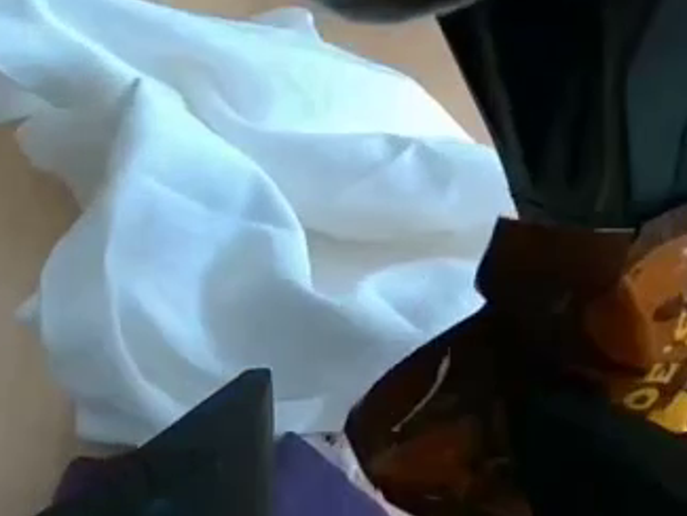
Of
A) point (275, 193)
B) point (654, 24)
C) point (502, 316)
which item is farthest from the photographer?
point (275, 193)

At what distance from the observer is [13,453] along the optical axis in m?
0.215

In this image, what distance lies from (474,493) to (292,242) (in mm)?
91

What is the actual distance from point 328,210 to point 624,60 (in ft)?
0.437

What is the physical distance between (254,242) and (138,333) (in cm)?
3.8

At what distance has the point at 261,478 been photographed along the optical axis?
90 mm

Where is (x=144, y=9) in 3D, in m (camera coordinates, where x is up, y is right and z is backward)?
(0.069, -0.055, -0.192)

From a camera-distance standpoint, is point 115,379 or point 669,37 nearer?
point 669,37

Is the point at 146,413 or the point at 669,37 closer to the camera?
the point at 669,37

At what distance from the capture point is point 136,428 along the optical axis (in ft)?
0.541

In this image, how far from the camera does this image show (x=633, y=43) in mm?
80

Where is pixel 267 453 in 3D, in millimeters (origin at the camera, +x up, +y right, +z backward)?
(-27, -11, -94)

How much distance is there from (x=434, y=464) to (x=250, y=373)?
0.031 meters

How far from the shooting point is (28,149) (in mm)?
227

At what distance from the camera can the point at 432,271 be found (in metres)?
0.196

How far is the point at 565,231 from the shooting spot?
9.4cm

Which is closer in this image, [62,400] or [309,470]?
[309,470]

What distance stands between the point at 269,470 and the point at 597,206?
58 mm

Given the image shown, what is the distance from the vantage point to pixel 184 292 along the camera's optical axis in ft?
0.545

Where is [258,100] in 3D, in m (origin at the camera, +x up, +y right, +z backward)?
(0.047, -0.026, -0.208)

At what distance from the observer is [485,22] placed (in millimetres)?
97

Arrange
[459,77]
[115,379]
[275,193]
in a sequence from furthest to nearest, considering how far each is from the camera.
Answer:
[459,77] > [275,193] > [115,379]
